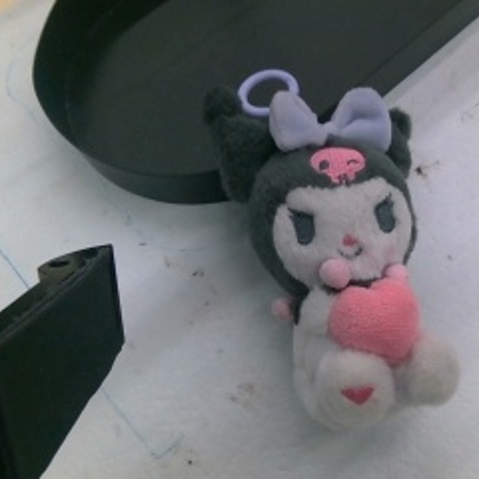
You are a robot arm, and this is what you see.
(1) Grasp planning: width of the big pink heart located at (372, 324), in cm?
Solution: about 2.7 cm
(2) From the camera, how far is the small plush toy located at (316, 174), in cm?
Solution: about 14.7 cm
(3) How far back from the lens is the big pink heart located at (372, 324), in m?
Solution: about 0.128 m
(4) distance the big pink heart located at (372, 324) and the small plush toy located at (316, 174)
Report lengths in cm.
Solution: about 5.3 cm
